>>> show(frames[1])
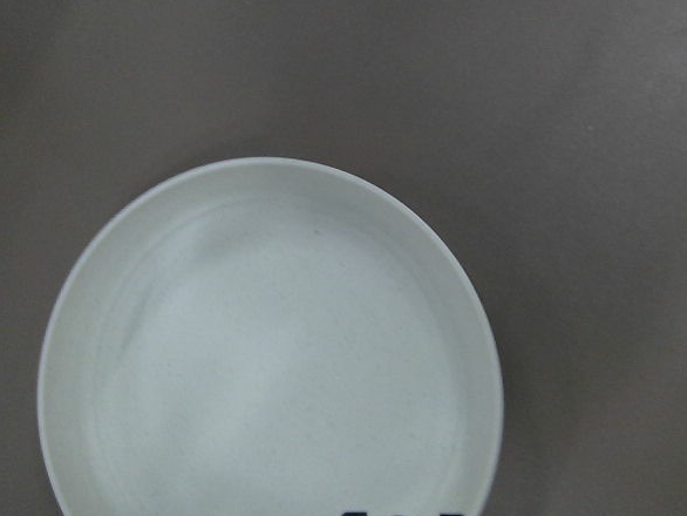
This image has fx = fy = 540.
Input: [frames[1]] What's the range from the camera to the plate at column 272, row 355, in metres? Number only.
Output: 0.254
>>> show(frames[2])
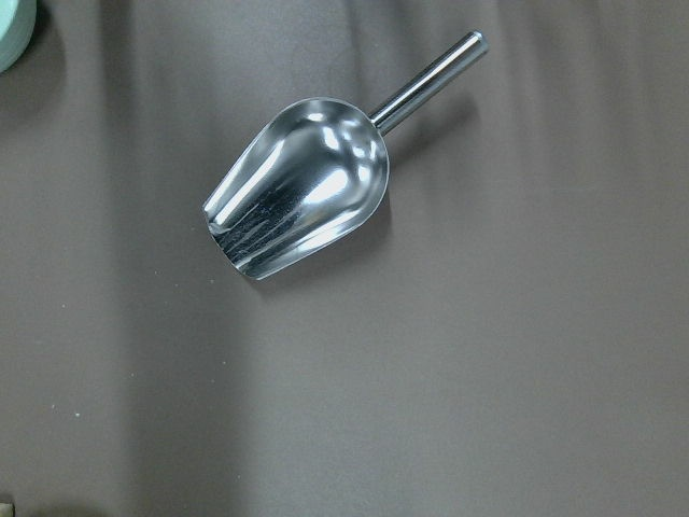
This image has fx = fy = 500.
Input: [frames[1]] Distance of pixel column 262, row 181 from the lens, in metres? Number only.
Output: 0.251
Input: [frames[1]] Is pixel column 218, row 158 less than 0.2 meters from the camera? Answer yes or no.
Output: no
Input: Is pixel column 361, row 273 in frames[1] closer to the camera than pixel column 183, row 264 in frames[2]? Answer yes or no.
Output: yes
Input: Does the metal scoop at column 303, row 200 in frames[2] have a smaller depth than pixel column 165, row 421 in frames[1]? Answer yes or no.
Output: no
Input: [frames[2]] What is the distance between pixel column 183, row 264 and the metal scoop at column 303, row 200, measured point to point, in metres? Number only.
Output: 0.105
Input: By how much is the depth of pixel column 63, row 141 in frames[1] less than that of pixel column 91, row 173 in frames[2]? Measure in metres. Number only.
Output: 0.100
